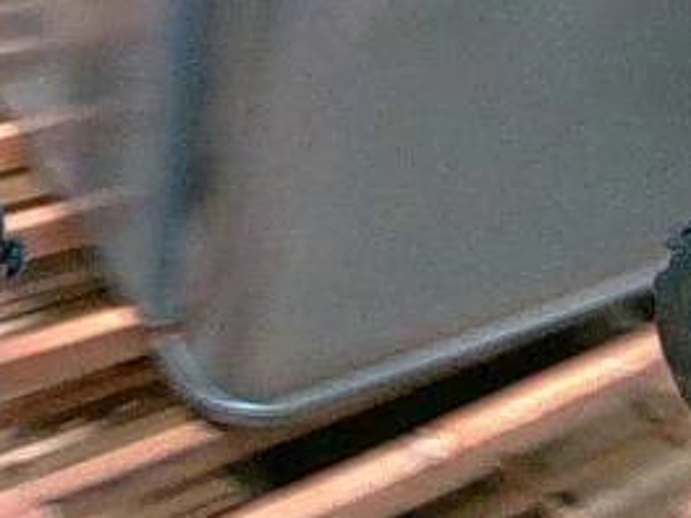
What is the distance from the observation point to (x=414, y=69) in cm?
24.1

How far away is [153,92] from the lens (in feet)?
0.771

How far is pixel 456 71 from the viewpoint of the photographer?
0.817ft

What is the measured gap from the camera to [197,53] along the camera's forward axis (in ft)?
0.724

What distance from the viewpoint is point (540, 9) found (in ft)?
0.824

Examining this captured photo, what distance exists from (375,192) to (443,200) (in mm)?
23

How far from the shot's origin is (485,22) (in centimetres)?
24.3

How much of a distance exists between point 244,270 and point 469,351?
90 mm

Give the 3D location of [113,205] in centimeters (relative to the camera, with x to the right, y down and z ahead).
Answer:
(-6.1, -1.4, 27.5)

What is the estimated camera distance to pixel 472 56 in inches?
9.78

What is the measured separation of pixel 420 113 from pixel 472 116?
0.017 m

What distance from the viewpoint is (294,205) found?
0.250 metres

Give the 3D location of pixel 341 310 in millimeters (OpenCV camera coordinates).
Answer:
(-2, 12, 280)

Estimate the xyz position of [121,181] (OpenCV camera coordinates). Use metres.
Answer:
(-0.057, -0.020, 0.265)

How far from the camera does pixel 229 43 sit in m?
0.215
